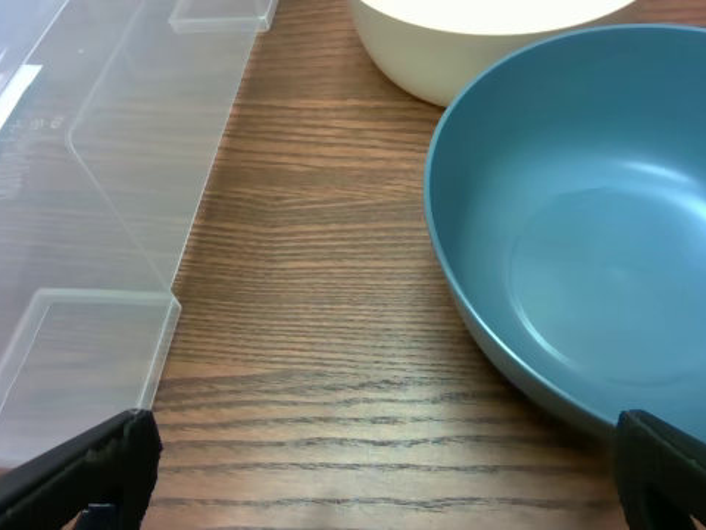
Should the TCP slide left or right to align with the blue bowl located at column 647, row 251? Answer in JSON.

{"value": "right"}

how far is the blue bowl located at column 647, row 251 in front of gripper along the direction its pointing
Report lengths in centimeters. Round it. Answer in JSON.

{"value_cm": 12}

